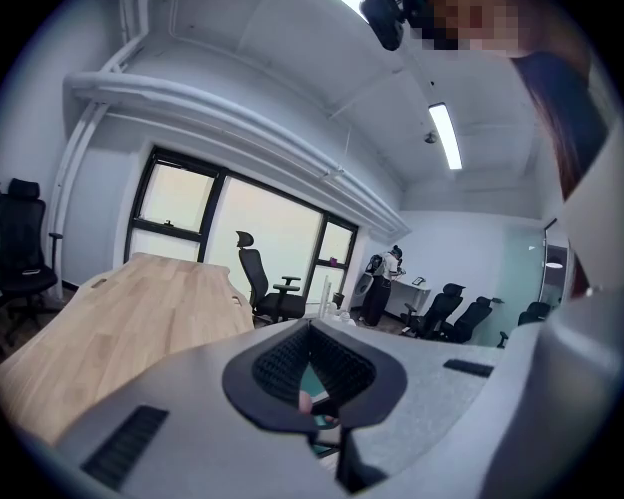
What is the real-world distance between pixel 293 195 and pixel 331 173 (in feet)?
2.480

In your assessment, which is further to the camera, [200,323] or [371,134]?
[371,134]

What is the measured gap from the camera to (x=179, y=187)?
1302 millimetres

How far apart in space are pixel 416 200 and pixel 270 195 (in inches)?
126.24

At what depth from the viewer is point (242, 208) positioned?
5.893ft

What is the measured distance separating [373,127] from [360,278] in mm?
2769

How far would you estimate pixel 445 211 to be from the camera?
249.4 cm

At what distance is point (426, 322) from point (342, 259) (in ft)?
6.043

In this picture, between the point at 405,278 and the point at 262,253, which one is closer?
the point at 262,253

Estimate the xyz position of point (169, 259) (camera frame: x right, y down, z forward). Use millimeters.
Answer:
(-1081, 79, 886)

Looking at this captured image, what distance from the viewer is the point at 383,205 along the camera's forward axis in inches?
85.95

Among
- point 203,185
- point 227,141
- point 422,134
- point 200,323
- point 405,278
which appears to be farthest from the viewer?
point 405,278

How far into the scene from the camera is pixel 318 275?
8.831 ft

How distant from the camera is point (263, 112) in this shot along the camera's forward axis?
4.246 feet

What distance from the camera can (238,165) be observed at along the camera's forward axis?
4.657ft

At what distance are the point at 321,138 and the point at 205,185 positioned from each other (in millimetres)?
1619

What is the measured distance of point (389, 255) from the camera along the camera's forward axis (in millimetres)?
2600

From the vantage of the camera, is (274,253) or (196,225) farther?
(274,253)

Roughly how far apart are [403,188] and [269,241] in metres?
3.437

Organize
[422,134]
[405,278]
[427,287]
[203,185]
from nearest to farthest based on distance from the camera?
[203,185]
[422,134]
[427,287]
[405,278]

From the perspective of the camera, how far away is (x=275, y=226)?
2.108 metres

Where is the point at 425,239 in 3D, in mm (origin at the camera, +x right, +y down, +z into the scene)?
(2392, -206, 2750)

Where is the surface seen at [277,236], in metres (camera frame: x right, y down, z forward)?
(-0.502, -0.190, 2.149)
